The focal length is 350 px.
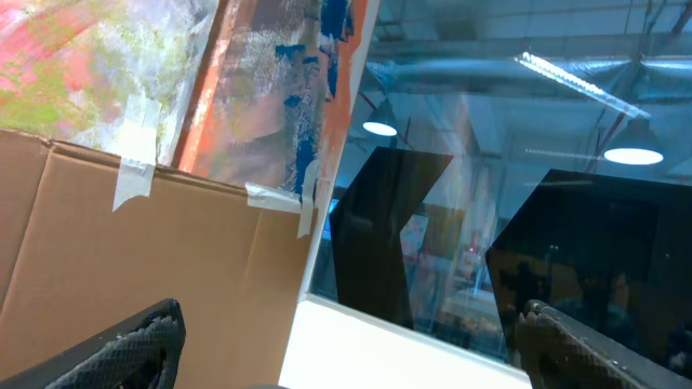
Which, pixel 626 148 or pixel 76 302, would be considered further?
pixel 626 148

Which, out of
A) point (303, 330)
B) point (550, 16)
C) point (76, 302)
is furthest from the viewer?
point (303, 330)

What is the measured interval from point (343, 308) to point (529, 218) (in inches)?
18.87

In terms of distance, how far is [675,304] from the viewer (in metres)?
0.62

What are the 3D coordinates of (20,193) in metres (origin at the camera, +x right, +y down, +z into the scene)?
(-0.370, -0.001, 0.391)

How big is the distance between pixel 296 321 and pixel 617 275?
71.0cm

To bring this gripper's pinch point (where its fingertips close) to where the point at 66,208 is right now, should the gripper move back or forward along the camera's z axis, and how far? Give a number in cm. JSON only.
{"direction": "forward", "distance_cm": 33.5}

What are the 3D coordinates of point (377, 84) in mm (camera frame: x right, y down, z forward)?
(76, -288, 915)

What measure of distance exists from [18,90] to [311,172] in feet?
1.81

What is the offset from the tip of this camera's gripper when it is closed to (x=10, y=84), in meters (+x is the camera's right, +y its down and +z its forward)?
(-0.368, -0.154, 0.284)

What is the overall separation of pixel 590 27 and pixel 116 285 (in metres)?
0.98

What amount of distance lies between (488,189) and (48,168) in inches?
29.69

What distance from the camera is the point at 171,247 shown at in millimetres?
561

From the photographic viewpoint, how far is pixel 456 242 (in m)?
0.79

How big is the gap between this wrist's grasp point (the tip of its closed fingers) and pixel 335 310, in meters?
0.82

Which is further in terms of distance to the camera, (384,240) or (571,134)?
(384,240)

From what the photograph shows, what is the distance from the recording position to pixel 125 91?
0.47m

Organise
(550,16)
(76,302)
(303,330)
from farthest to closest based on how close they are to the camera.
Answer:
(303,330) → (550,16) → (76,302)

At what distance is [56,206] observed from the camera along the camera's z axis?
1.382 feet

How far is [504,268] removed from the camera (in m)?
0.74

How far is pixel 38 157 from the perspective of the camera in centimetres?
39.9

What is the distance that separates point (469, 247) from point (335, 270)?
0.34 meters

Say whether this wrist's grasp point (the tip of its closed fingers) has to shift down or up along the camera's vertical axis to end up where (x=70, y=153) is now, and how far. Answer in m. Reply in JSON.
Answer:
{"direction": "up", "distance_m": 0.084}

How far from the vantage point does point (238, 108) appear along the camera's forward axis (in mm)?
640

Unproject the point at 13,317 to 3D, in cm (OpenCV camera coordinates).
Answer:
(-38.7, 14.1, 40.2)

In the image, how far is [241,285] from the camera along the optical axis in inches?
28.05

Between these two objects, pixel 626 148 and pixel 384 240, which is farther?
pixel 384 240
